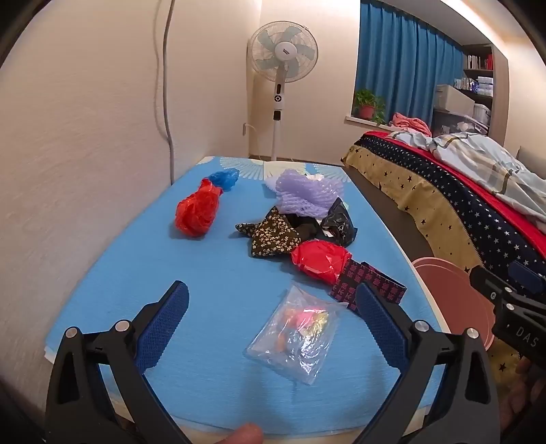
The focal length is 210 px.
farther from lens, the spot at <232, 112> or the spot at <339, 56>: The spot at <339, 56>.
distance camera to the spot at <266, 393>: 13.6 cm.
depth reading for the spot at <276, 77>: 112.9 cm.
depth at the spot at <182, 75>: 37.9 cm.
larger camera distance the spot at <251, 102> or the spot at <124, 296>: The spot at <251, 102>.
